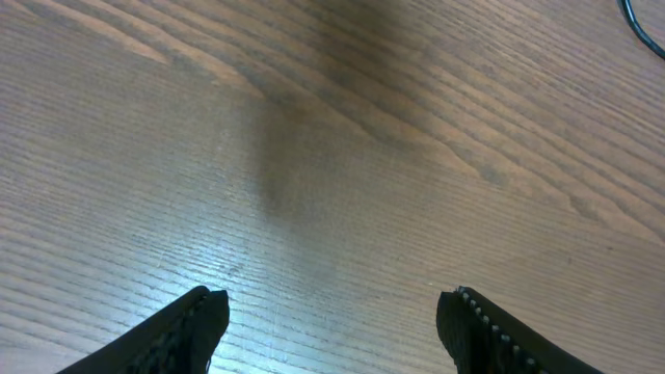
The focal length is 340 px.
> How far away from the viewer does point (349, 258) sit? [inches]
8.9 inches.
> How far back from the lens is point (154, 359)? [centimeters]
6.9 centimeters.
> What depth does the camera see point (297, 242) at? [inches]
8.6 inches.
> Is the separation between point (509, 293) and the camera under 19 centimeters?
No.
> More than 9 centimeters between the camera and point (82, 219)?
Yes.
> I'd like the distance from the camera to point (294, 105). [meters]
0.218 meters.
